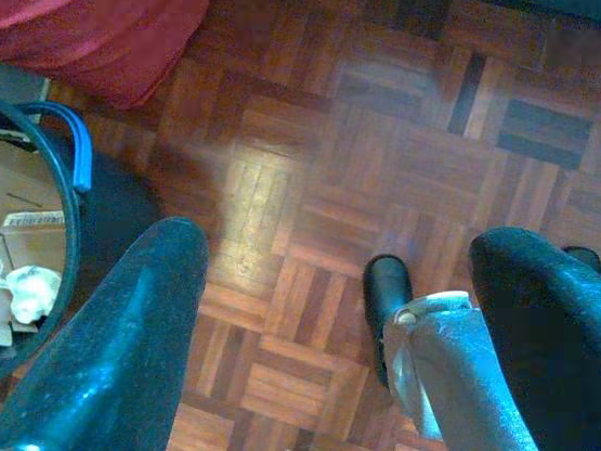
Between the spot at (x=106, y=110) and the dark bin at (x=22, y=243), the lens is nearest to the dark bin at (x=22, y=243).
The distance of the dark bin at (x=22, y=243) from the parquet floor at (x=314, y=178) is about 39.3 centimetres.
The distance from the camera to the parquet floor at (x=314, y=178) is 65.1 centimetres.
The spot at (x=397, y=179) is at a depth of 63.8 centimetres.
